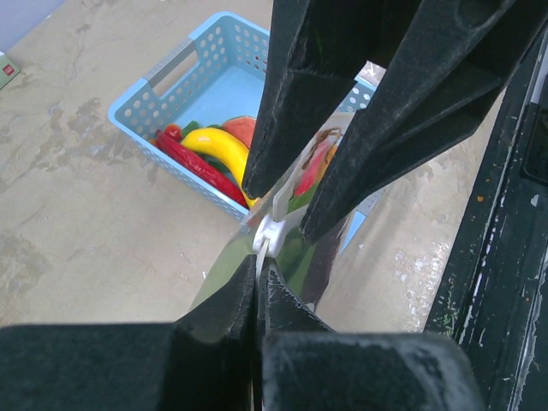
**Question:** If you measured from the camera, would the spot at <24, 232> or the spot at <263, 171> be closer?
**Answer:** the spot at <263, 171>

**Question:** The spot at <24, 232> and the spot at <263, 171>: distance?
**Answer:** About 41.3 centimetres.

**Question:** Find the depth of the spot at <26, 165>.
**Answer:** Depth: 43.2 centimetres.

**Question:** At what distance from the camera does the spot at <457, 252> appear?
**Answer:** Somewhere near 39.1 centimetres.

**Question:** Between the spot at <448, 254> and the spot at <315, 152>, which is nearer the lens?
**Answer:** Looks like the spot at <315, 152>.

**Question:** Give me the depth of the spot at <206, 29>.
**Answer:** That's 41.5 centimetres.

